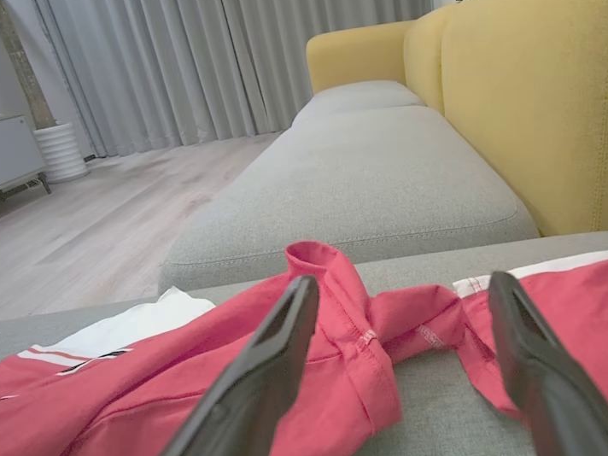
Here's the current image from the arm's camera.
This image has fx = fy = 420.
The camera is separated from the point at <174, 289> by 44.2 cm.
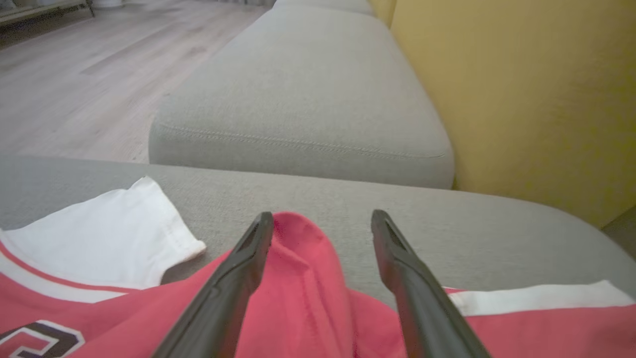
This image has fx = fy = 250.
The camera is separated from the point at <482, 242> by 23.9 cm.
